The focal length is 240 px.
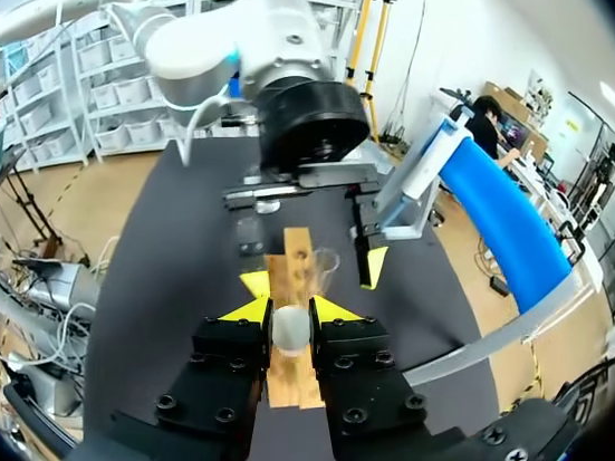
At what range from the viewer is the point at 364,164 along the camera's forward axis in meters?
0.199

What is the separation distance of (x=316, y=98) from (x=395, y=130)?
2801 millimetres

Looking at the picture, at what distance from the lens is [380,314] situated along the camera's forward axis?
0.357 m

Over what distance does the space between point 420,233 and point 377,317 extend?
0.219 m

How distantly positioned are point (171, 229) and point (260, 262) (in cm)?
32.9

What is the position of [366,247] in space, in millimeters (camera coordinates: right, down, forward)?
(52, 15, 203)

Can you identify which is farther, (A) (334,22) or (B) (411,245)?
(A) (334,22)

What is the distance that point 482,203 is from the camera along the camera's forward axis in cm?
21.1

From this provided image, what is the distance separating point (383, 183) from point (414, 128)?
97.33 inches

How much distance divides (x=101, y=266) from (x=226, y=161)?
121.1cm

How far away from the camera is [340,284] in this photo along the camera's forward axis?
0.388 metres

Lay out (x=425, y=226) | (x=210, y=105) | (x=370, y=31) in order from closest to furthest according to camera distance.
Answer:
(x=210, y=105)
(x=425, y=226)
(x=370, y=31)

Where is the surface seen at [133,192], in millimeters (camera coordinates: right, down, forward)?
(-1344, -271, 1446)

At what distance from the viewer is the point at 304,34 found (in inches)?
6.59

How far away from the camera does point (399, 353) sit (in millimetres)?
314

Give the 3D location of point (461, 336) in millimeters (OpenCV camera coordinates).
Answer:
(284, 199, 333)

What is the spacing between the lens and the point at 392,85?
2.050m

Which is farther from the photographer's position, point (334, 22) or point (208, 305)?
point (334, 22)

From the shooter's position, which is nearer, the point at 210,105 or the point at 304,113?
the point at 304,113

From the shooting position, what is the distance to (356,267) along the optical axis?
41.5 cm

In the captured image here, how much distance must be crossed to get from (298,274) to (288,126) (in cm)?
20.3

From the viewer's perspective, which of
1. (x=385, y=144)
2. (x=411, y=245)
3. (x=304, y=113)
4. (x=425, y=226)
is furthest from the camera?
(x=385, y=144)

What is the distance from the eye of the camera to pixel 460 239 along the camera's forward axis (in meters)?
1.634
